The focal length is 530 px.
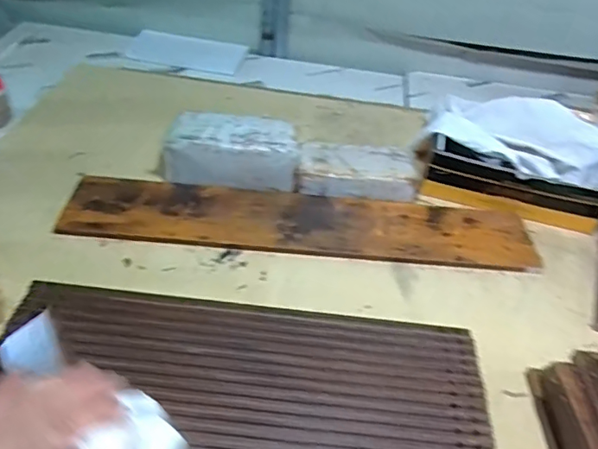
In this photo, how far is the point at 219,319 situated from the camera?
0.649 m

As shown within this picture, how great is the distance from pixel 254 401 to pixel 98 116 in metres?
0.610

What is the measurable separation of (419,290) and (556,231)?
296 millimetres

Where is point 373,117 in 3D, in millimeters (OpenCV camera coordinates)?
(160, -229, 1130)

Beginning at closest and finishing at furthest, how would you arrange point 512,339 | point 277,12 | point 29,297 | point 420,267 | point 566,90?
point 29,297
point 512,339
point 420,267
point 277,12
point 566,90

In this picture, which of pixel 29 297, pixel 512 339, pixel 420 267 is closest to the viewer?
pixel 29 297

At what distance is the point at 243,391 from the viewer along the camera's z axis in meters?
0.582

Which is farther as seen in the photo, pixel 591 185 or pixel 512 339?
pixel 591 185

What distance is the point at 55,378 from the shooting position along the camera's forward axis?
1.270 ft

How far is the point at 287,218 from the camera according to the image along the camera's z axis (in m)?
0.844

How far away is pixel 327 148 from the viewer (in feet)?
3.071

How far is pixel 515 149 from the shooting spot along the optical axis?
90.2 centimetres

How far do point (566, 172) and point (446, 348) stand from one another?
1.421 feet

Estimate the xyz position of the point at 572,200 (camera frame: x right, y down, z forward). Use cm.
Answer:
(46.6, -4.0, 89.7)

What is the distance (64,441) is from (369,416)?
1.083 ft

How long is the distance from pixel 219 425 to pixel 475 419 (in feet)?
0.917

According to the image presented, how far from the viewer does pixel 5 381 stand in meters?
0.402

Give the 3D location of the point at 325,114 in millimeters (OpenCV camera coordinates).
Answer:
(56, -235, 1123)

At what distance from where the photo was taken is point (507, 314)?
75.2 cm

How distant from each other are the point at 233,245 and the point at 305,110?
0.426 metres

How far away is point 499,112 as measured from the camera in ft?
3.196

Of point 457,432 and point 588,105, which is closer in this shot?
point 457,432

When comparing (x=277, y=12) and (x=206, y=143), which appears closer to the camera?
(x=206, y=143)
